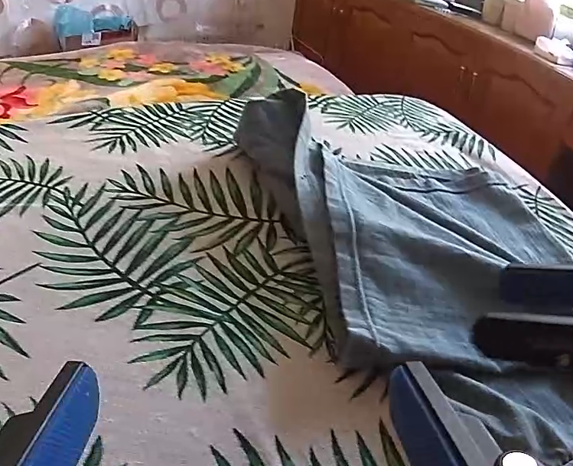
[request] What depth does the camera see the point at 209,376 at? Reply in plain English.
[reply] I'd estimate 7.5 in.
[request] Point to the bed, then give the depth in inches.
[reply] 140,288, 8.7 in
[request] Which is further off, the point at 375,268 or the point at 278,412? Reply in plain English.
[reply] The point at 375,268 is further.
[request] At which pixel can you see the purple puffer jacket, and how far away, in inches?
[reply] I'd need a view that shows the purple puffer jacket, and this one doesn't.
